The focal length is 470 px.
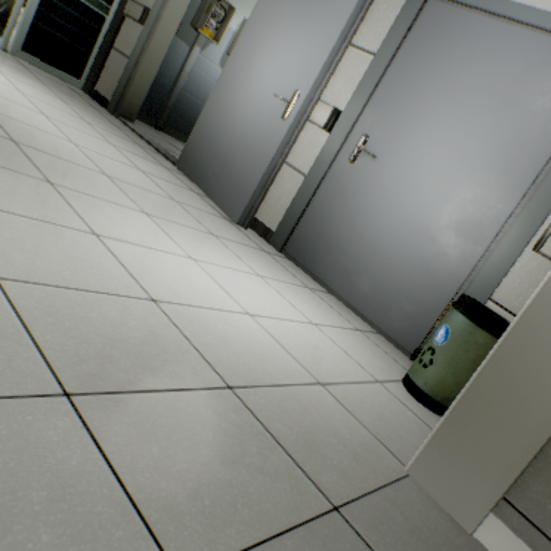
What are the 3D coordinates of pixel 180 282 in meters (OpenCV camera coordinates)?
(-0.38, 0.04, 2.11)

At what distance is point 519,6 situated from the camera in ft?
9.37

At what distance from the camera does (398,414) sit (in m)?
1.99

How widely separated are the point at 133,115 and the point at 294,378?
474 centimetres

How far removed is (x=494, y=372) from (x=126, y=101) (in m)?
5.22

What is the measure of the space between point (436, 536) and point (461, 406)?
41cm

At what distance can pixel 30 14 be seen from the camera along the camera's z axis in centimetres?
552

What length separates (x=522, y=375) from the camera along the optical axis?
53.4 inches

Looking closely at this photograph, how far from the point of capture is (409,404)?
2.18 meters

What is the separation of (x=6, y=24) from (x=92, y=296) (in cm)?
524

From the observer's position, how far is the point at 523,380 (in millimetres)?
1353

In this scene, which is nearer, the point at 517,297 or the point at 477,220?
the point at 517,297

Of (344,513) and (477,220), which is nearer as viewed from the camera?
(344,513)

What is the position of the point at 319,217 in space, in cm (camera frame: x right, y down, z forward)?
(36, -42, 359)

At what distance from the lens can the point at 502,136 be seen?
2.78 m

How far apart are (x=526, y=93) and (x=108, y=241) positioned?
8.09ft

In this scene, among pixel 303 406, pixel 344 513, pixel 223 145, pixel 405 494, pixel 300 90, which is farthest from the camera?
pixel 223 145

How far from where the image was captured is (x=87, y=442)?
3.35ft

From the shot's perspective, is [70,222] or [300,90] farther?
[300,90]

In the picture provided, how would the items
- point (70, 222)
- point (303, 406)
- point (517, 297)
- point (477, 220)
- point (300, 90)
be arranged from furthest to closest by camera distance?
point (300, 90) > point (477, 220) > point (517, 297) > point (70, 222) > point (303, 406)

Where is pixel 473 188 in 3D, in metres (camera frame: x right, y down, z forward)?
(1.25, -0.54, 2.85)

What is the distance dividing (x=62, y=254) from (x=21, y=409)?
2.83ft

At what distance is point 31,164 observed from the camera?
2543 millimetres
